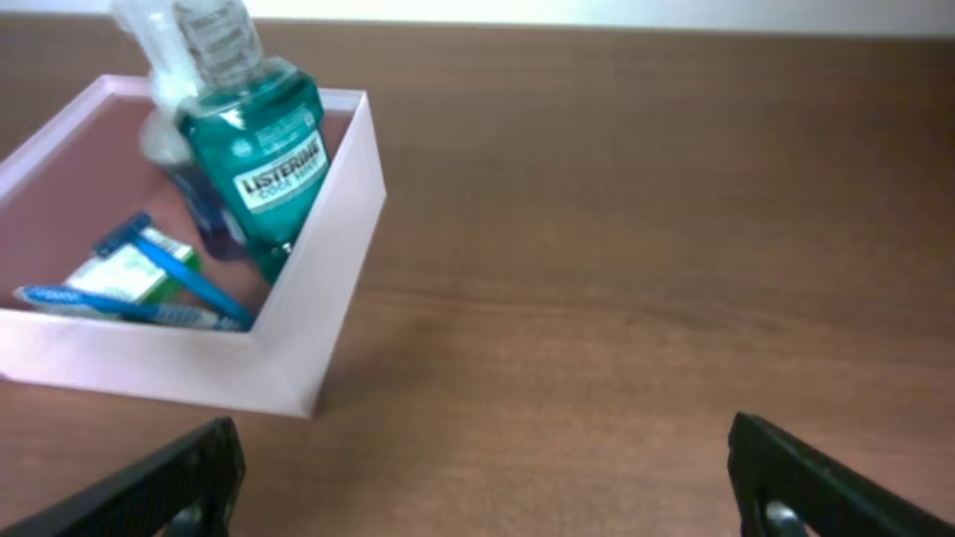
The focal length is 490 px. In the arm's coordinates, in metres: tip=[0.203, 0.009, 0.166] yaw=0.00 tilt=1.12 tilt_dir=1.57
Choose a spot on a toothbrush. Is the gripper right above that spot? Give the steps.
Toothbrush: pixel (67, 300)
Where the gripper would land: below the picture
Gap right in the picture ≈ -0.247 m
Gap up in the picture ≈ 0.134 m
Picture right, in the arm's axes = (cos(yaw), sin(yaw)) = (cos(0.00), sin(0.00)) = (1.000, 0.000)
Picture up, in the arm's axes = (-sin(yaw), cos(yaw)) = (0.000, 1.000)
Move = gap right × picture right + gap up × picture up = -0.247 × (1.000, 0.000) + 0.134 × (0.000, 1.000) = (-0.247, 0.134) m
Target = tip + move = (0.203, 0.009) + (-0.247, 0.134) = (-0.044, 0.143) m
Distance to move = √((-0.247)² + 0.134²) = 0.281 m
Lined up (within 0.02 m)? 0.281 ≥ 0.02, so no
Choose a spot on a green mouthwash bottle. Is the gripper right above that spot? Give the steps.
Green mouthwash bottle: pixel (249, 127)
Where the gripper would land: below the picture
Gap right in the picture ≈ -0.117 m
Gap up in the picture ≈ 0.180 m
Picture right, in the arm's axes = (cos(yaw), sin(yaw)) = (cos(0.00), sin(0.00)) = (1.000, 0.000)
Picture up, in the arm's axes = (-sin(yaw), cos(yaw)) = (0.000, 1.000)
Move = gap right × picture right + gap up × picture up = -0.117 × (1.000, 0.000) + 0.180 × (0.000, 1.000) = (-0.117, 0.180) m
Target = tip + move = (0.203, 0.009) + (-0.117, 0.180) = (0.086, 0.189) m
Distance to move = √((-0.117)² + 0.180²) = 0.215 m
Lined up (within 0.02 m)? 0.215 ≥ 0.02, so no
